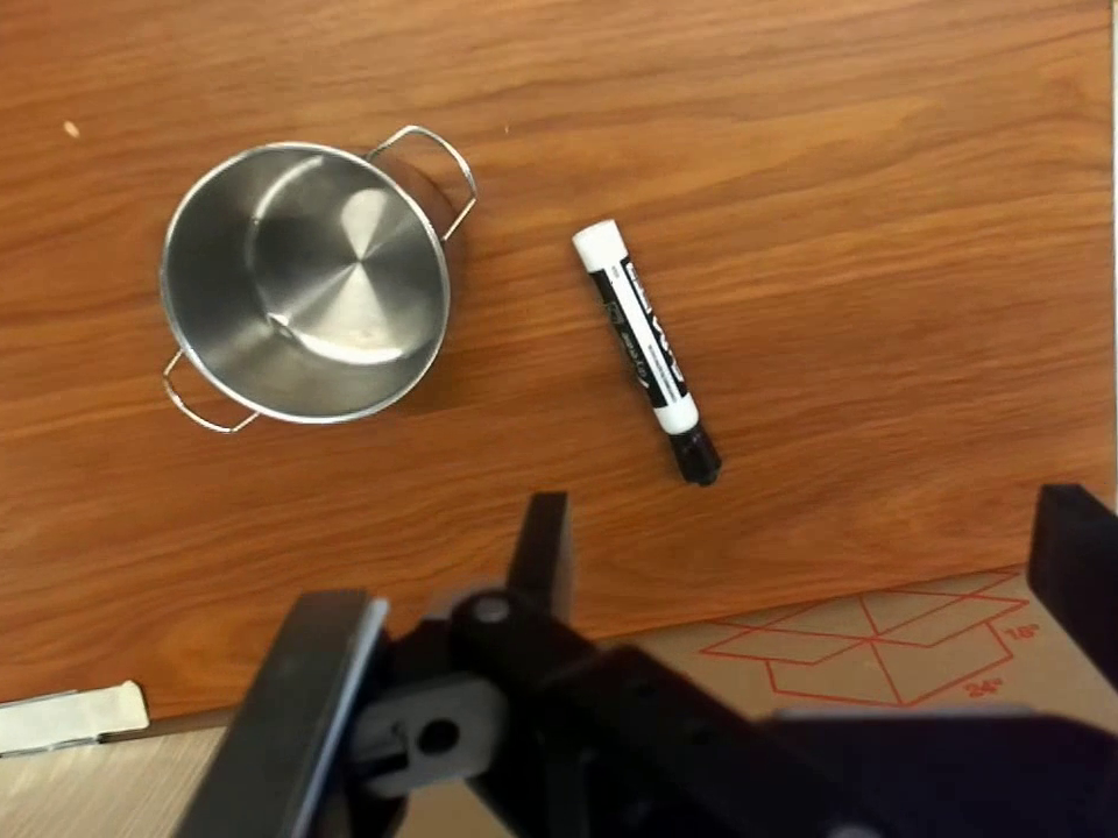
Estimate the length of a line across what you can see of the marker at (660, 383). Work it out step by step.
Real size ≈ 12.2 cm
Endpoints: (591, 226), (706, 485)
Size in pixels = √((706 - 591)² + (485 - 226)²) = 283 px
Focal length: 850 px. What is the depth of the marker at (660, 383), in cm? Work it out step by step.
Distance from the camera = focal length × real size / size in pixels = 850 × 12.2 / 283 = 36.6 cm
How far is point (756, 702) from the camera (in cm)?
36.4
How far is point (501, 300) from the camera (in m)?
0.36
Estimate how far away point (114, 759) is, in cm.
40.9
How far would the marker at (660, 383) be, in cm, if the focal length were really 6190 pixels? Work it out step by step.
Distance from the camera = focal length × real size / size in pixels = 6190 × 12.2 / 283 = 266.8 cm
